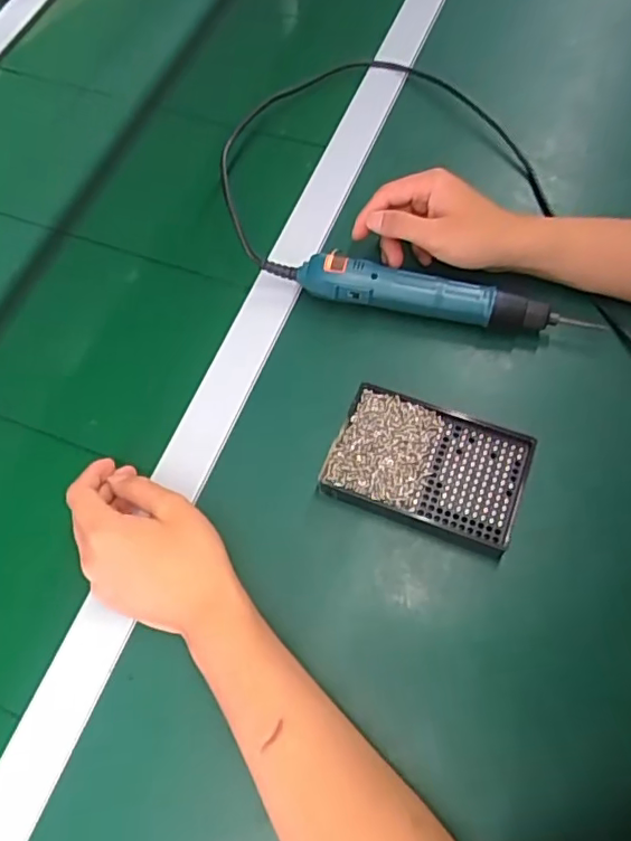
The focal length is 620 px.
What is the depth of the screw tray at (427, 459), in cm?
46.4
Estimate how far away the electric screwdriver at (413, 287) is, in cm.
52.0
